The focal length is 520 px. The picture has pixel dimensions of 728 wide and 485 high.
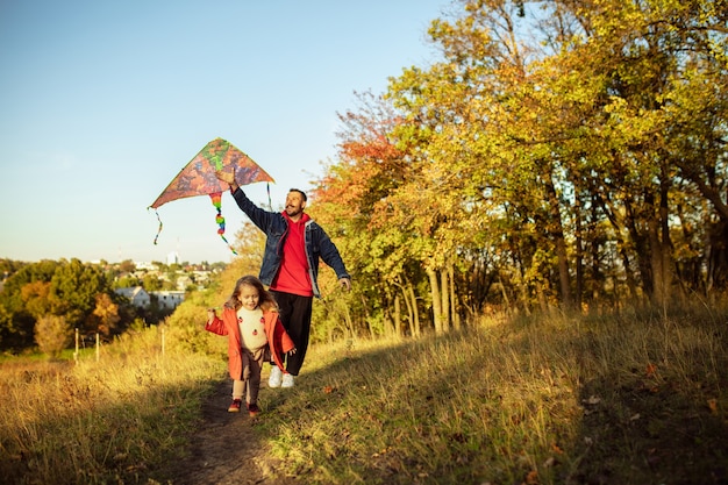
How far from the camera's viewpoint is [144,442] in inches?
196

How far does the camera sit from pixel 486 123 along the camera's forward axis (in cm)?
1277

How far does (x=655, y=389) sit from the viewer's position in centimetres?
448

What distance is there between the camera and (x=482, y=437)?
420cm

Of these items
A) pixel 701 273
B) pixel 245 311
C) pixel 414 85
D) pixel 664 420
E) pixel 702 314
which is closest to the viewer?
pixel 664 420

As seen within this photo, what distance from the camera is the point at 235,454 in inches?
195

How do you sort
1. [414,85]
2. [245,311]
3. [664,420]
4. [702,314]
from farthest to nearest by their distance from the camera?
1. [414,85]
2. [702,314]
3. [245,311]
4. [664,420]

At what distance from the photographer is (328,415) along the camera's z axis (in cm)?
571

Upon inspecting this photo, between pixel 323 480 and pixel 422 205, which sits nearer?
pixel 323 480

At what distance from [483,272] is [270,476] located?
81.7 feet

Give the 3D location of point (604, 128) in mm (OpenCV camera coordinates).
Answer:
(5185, -2460, 11320)

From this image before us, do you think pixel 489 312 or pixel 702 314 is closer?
pixel 702 314

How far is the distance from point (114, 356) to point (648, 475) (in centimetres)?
1770

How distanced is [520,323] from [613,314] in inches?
67.2

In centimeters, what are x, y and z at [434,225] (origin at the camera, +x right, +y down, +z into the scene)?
(225, -56, 1673)

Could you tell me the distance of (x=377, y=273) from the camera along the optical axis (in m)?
24.7

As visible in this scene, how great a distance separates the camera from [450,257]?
17.1 meters

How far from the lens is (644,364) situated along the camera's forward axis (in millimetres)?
5082

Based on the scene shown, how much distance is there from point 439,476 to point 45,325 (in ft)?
231

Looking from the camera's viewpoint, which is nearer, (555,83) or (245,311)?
(245,311)

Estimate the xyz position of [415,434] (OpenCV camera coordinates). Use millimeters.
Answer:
(450, 1667, 4555)

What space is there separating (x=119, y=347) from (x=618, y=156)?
20331 millimetres

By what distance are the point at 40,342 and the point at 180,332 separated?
4683 centimetres
